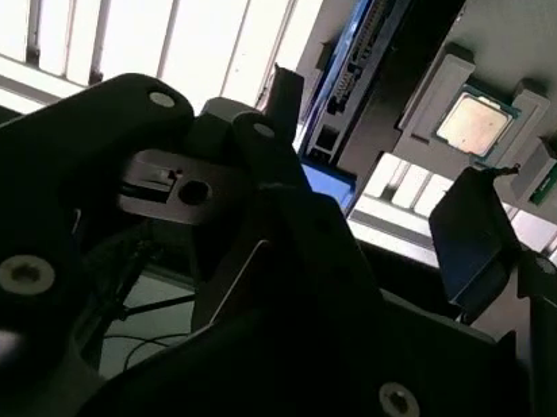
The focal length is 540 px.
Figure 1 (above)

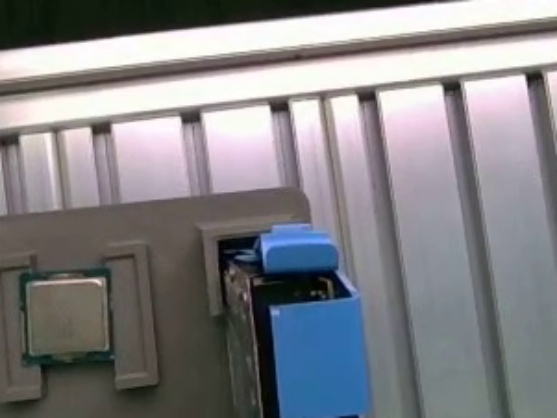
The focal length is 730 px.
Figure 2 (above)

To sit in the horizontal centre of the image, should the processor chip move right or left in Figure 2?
right
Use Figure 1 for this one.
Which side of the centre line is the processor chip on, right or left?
right
